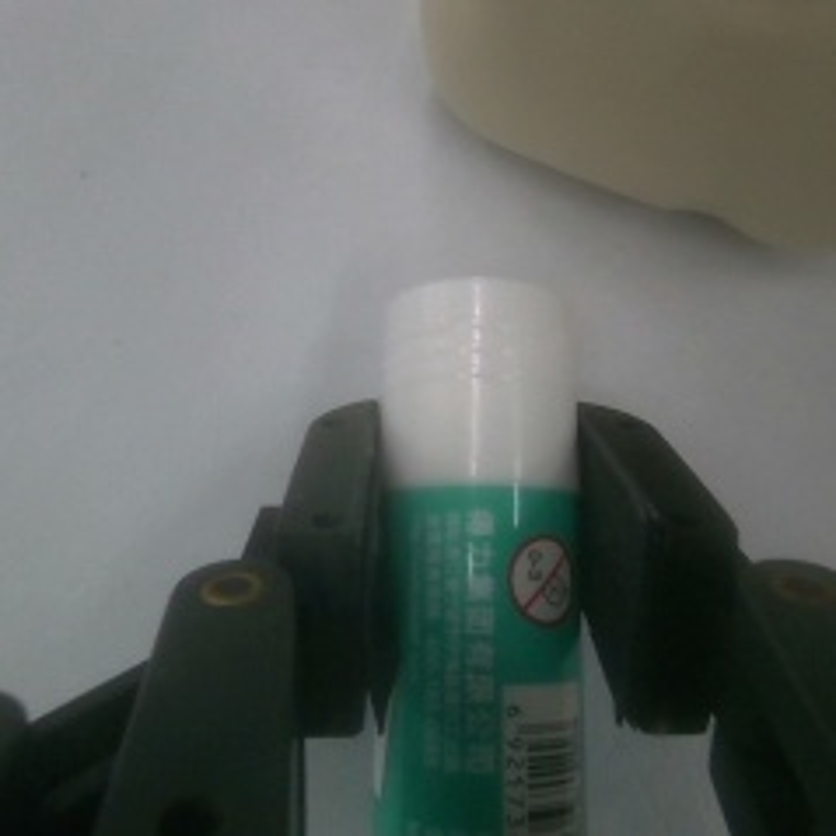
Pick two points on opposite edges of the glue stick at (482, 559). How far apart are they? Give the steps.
Actual span ≈ 1.9 cm
Opposite edges: (390, 559), (575, 559)
Apparent span = 575 - 390 = 185 px
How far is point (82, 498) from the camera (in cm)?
11.1
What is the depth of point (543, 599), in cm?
7.4
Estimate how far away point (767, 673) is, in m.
0.058
